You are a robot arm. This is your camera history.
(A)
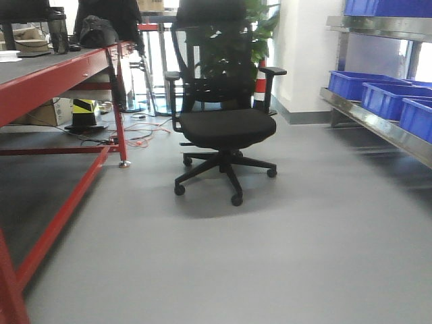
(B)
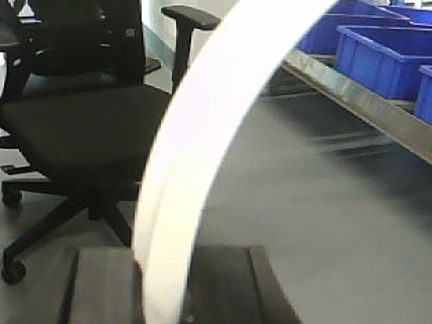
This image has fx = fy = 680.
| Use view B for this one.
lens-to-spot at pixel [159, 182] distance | 0.3 ft |
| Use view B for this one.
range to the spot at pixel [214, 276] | 0.3 ft |
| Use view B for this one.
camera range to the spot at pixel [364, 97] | 7.1 ft |
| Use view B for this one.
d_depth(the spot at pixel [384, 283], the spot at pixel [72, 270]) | 6.0 ft |
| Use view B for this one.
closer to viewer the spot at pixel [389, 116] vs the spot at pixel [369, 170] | the spot at pixel [389, 116] |
